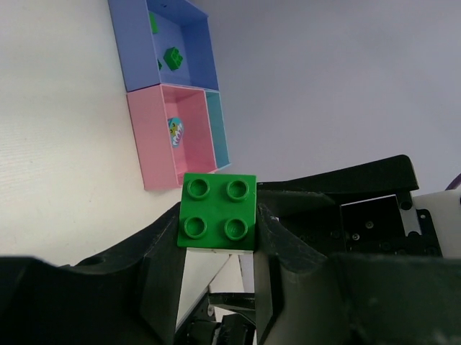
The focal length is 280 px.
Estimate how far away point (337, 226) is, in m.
0.182
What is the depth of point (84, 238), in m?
0.368
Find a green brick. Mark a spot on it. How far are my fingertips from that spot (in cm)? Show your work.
Where the fingertips would meet: pixel (217, 208), depth ≈ 14.9 cm
Green brick: pixel (218, 203), depth ≈ 11.6 cm
Ahead = object depth - fingertip depth = 11.6 - 14.9 = -3.3 cm
Right of the fingertips ≈ 0.2 cm
Down from the fingertips ≈ -0.6 cm
Straight-line distance = √(ahead² + right² + down²) = √((-3.3)² + 0.2² + (-0.6)²) = 3.4 cm
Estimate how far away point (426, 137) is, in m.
0.596
